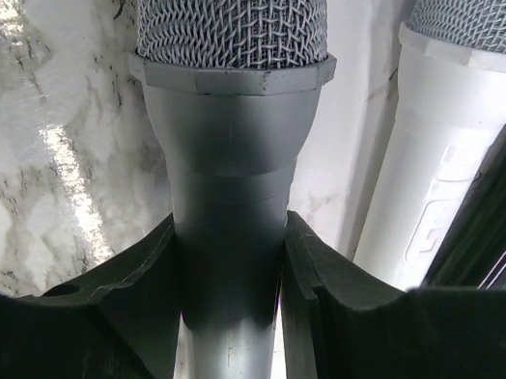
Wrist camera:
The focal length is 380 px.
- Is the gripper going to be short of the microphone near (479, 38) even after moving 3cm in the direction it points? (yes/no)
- no
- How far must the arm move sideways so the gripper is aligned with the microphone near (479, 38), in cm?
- 7.1cm to the right
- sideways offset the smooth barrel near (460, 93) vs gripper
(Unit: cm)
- 7.1cm to the right
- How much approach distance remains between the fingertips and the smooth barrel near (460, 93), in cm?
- 1.3cm
